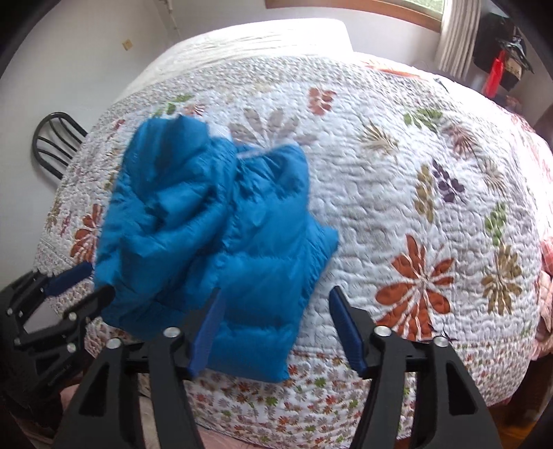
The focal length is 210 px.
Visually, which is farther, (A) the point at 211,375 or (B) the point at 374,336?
(A) the point at 211,375

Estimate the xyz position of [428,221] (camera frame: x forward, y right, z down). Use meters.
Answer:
(0.258, 0.225, -0.020)

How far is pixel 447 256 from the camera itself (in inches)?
9.78

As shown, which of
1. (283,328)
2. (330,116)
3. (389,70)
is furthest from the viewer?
(389,70)

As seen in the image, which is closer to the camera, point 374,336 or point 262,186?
point 374,336

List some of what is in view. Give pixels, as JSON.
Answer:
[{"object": "black chair", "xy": [55, 141]}]

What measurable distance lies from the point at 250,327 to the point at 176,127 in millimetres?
218

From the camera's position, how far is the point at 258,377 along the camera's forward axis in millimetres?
176

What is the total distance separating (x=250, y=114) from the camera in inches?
13.72

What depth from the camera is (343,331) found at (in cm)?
9.0

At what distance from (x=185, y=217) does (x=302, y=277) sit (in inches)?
4.66

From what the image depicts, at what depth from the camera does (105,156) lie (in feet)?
1.355

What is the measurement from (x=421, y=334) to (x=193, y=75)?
0.814 m

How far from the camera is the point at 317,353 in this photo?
0.680ft

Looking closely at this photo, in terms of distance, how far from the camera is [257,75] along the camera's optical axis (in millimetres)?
404

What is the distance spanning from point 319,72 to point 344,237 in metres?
0.405

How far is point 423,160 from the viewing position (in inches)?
10.84

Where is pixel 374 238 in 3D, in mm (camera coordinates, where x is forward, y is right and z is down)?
(237, 117, 4)
